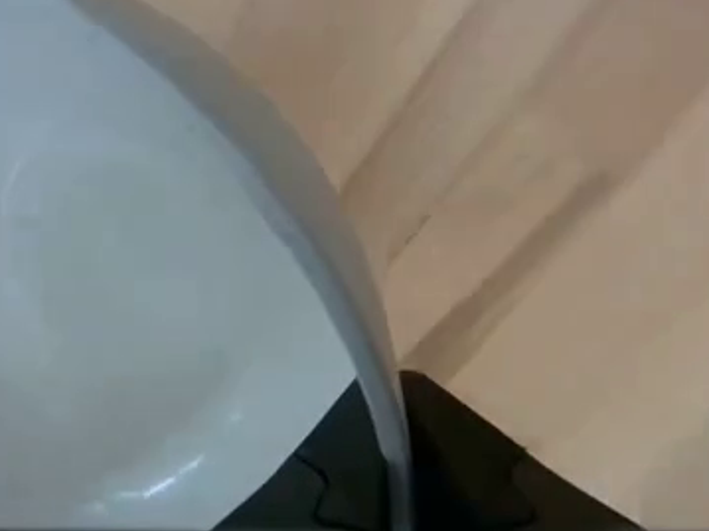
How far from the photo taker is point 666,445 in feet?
0.842

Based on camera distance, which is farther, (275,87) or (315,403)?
(275,87)

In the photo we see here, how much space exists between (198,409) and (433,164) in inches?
4.92

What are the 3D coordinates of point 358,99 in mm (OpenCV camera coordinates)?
(1, -56, 221)

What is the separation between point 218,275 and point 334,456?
2.54 inches

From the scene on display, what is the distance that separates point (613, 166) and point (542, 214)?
2.8cm

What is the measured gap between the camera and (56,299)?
138 millimetres

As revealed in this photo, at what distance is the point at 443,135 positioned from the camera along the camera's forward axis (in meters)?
0.224

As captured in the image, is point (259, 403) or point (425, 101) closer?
point (259, 403)

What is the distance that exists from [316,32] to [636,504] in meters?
0.225

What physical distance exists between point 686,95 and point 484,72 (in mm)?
68

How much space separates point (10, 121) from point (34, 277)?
35 millimetres

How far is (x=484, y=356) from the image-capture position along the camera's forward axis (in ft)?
0.809

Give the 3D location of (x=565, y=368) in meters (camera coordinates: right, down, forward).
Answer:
(0.081, 0.040, 0.248)

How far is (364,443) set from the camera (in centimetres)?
7.6

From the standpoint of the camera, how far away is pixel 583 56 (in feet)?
0.710

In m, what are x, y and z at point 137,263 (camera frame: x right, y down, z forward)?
(-0.045, 0.000, 0.132)

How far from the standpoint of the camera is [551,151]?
225mm

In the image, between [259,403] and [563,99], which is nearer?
[259,403]

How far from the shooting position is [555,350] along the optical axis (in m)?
0.246

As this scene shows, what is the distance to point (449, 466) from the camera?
0.072 metres
